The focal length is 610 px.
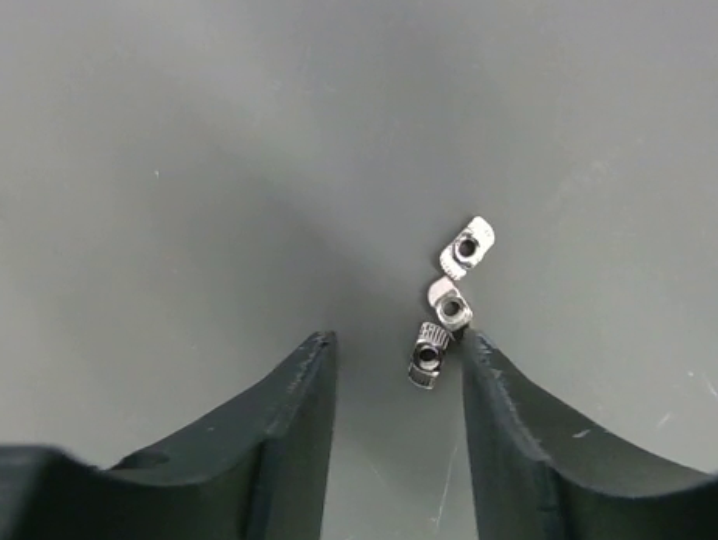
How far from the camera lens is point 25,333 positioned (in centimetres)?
15.7

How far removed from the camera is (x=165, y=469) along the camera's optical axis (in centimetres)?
7.0

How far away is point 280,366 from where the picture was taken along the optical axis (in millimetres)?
120

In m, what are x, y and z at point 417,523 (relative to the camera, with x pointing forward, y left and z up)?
(0.154, -0.015, -0.064)

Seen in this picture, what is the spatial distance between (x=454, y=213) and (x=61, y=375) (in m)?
0.107

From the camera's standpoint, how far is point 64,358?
0.157 metres

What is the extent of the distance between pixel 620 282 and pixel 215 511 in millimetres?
118

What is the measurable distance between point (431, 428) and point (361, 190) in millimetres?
62

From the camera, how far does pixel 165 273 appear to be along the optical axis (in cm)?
15.3

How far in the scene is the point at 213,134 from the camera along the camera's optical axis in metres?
0.149

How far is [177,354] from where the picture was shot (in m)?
0.154

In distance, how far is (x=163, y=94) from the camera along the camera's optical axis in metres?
0.149

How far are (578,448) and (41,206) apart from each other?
0.451ft

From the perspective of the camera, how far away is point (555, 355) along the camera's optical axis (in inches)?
5.80

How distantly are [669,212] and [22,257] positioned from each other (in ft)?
0.525

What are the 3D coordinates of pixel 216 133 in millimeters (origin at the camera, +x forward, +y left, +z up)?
(149, 34, 33)

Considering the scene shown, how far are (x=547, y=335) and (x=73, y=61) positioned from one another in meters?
0.134

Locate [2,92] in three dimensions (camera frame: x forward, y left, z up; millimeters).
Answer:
(152, 87, 43)
